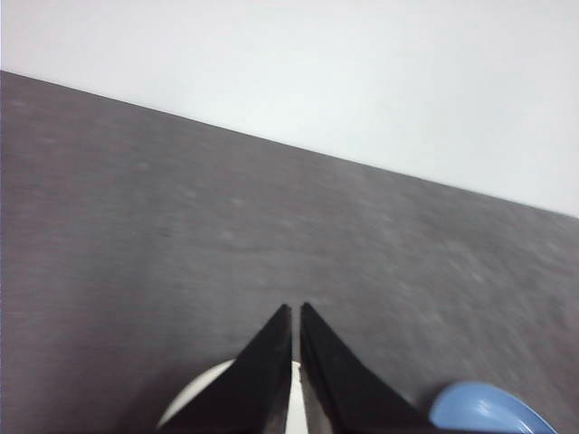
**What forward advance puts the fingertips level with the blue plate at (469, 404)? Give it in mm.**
252 mm

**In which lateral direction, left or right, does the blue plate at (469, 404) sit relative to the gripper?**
right

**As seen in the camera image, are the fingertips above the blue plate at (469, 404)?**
yes

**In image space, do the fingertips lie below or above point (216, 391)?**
above

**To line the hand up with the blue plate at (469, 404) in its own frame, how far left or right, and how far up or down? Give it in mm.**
right 190 mm, then down 284 mm

